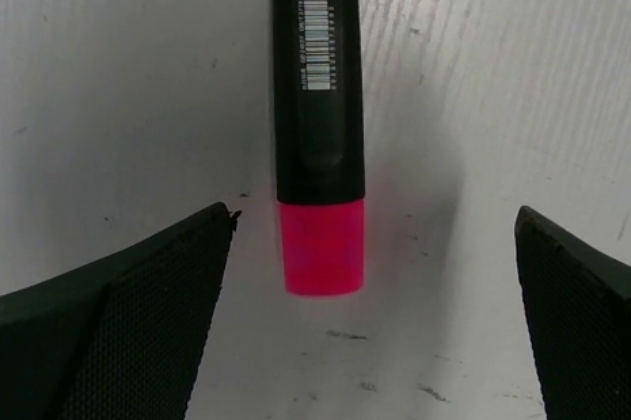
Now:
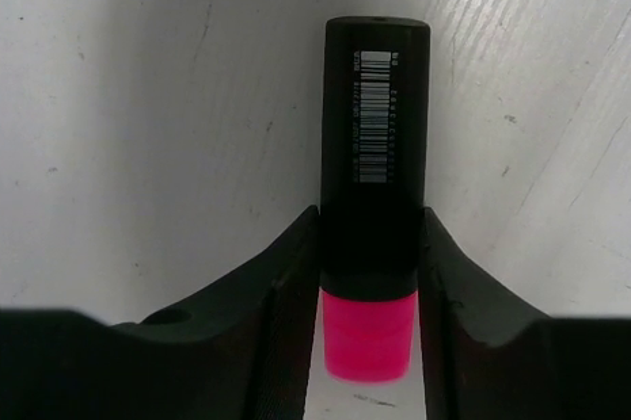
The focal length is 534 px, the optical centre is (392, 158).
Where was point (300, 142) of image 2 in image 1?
[242, 75]
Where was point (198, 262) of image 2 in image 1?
[163, 207]
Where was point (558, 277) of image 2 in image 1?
[486, 176]
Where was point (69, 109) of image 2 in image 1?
[36, 69]
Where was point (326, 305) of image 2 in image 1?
[283, 218]
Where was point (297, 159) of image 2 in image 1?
[242, 91]
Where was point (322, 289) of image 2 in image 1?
[277, 201]
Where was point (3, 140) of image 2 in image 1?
out of view
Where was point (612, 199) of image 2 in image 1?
[515, 95]
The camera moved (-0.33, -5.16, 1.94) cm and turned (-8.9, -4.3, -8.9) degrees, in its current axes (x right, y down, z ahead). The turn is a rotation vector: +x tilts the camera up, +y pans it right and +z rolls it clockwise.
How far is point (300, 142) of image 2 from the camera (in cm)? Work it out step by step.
In image 1: (242, 75)
Lens distortion: small
Corrected for the turn = (242, 75) rotated by (8.9, 4.3, 8.9) degrees = (301, -30)
Parallax in y = -30 - 142 = -172 px
Pixels from centre = -30 - 158 = -188 px
Depth = (focal length · move down - pixels from centre · move ahead) / parallax = (534 · (-5.16) - (-188) · 1.94) / (-172) = (-2755.44 - (-364.72)) / (-172) = -2390.72 / (-172) = 13.9 cm
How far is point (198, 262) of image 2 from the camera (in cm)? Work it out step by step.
In image 1: (163, 207)
Lens distortion: small
Corrected for the turn = (163, 207) rotated by (8.9, 4.3, 8.9) degrees = (210, 92)
Parallax in y = 92 - 262 = -170 px
Pixels from centre = 92 - 158 = -66 px
Depth = (focal length · move down - pixels from centre · move ahead) / parallax = (534 · (-5.16) - (-66) · 1.94) / (-170) = (-2755.44 - (-128.04)) / (-170) = -2627.4 / (-170) = 15.5 cm
